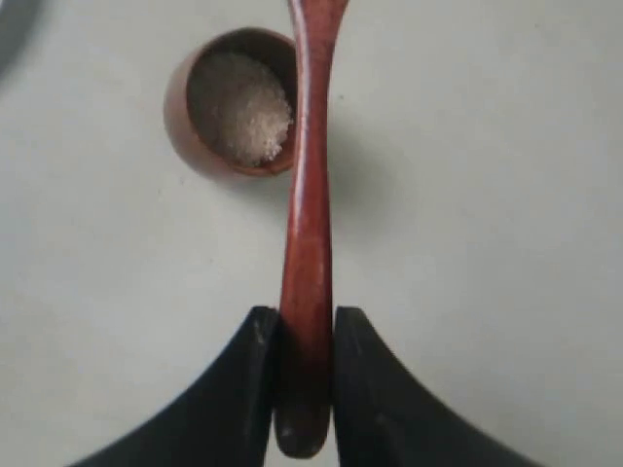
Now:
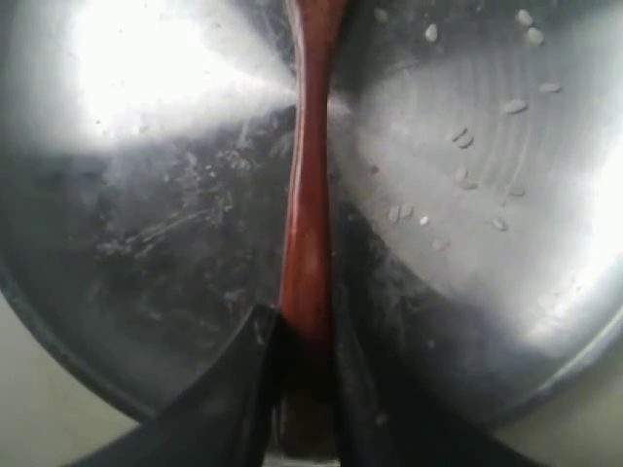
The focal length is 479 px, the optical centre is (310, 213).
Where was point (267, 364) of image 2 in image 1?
on the gripper
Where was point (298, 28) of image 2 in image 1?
moved
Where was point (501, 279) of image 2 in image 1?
out of view
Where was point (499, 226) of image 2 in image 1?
out of view
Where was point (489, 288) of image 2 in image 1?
out of view
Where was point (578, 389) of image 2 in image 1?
out of view
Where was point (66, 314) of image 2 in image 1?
out of view
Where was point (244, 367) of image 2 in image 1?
on the gripper
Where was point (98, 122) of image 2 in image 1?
out of view
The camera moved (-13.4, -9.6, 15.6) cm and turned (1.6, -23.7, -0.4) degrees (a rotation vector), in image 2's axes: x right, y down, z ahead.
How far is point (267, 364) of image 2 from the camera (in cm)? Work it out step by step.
In image 1: it moves with the camera, so can't triangulate
Depth by eye ≈ 9.1 cm
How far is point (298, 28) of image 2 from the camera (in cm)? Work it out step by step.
In image 1: it moved, so can't triangulate
Depth by eye ≈ 11.0 cm
